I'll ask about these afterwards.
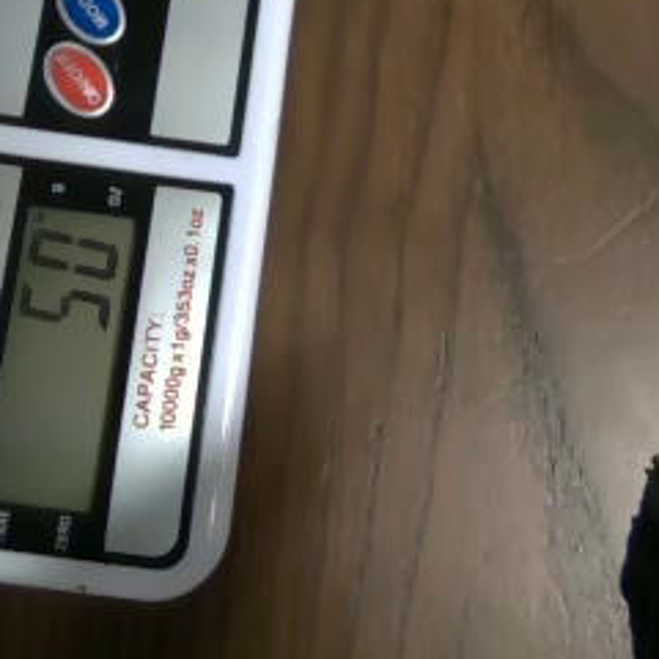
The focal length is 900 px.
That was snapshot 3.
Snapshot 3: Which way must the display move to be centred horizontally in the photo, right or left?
right
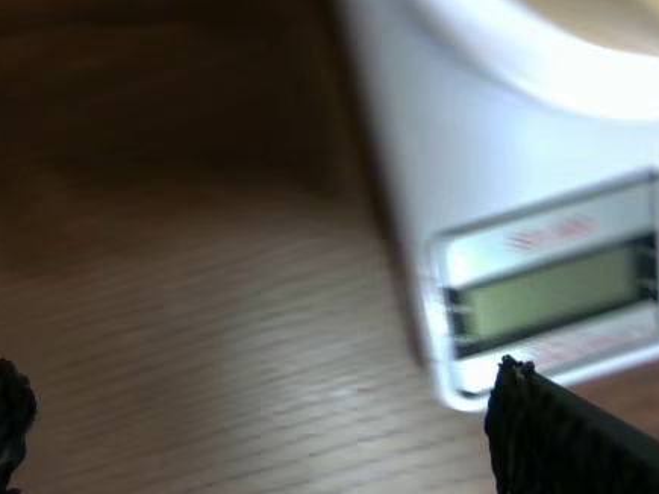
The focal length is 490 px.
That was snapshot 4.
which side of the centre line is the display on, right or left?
right
